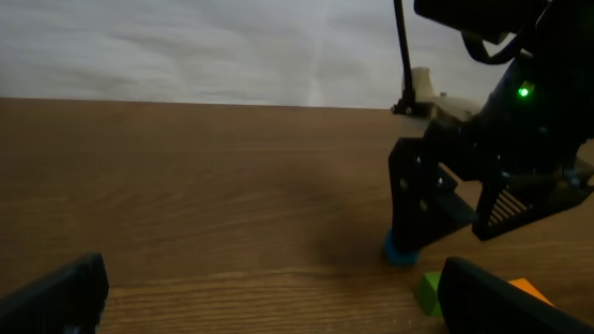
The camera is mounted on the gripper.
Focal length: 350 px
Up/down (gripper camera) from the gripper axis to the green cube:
Down
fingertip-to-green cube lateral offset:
Right by 5 in
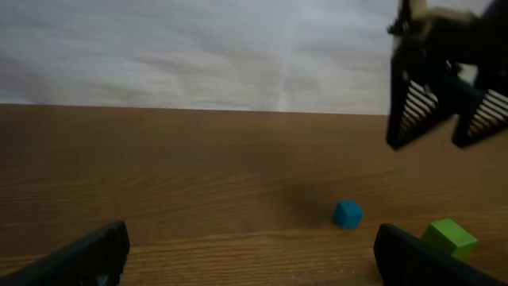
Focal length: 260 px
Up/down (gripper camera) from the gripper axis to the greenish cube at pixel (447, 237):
Down
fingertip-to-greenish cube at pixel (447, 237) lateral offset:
Right by 7 in
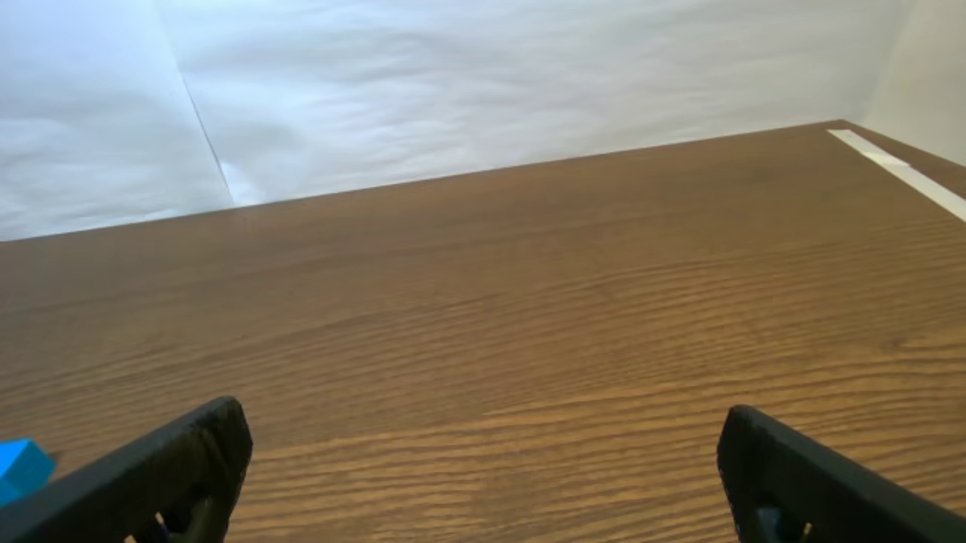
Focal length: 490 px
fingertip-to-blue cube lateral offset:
Left by 11 in
